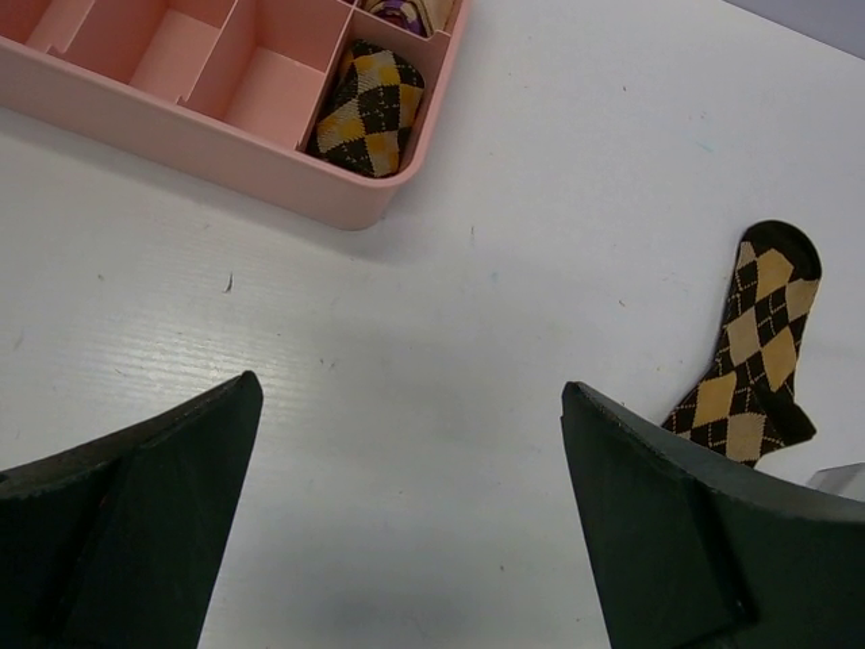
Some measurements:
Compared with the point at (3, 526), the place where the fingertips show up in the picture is higher.
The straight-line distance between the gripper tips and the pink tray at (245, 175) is 211 mm.
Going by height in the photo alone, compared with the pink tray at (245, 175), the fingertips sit lower.
